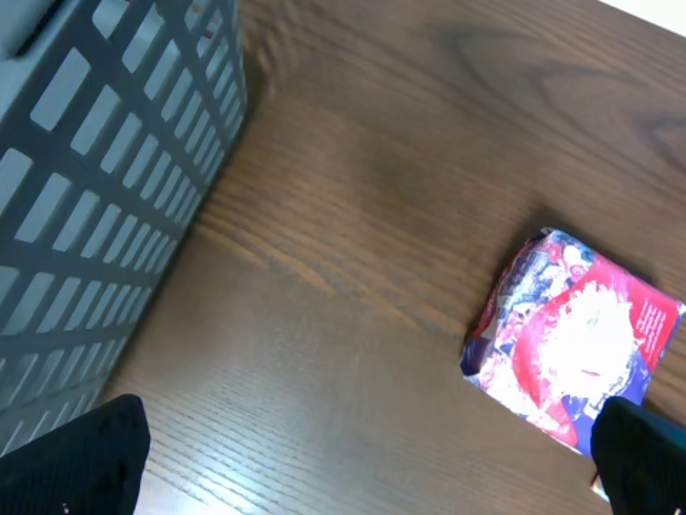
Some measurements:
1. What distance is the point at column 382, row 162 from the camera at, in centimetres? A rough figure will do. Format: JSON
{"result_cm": 40}
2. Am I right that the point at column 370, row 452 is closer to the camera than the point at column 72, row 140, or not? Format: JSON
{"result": false}
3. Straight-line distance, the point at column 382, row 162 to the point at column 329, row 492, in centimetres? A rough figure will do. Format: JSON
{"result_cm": 27}
